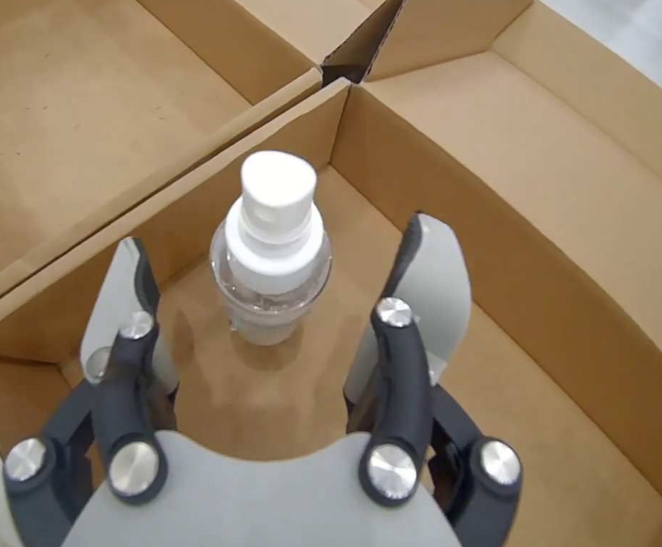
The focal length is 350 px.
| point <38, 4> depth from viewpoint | 23.1 cm. |
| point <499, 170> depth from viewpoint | 17.5 cm. |
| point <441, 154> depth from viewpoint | 16.9 cm. |
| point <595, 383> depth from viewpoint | 19.4 cm. |
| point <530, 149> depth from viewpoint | 20.3 cm. |
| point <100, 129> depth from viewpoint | 20.9 cm. |
